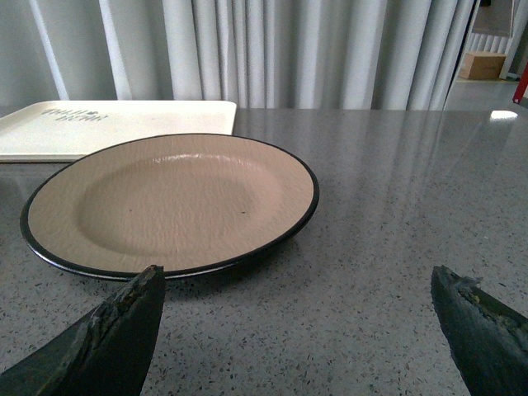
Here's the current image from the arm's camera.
What's the spacing between the jaw tips and the plate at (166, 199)? No need to be exact.
Answer: About 0.22 metres.
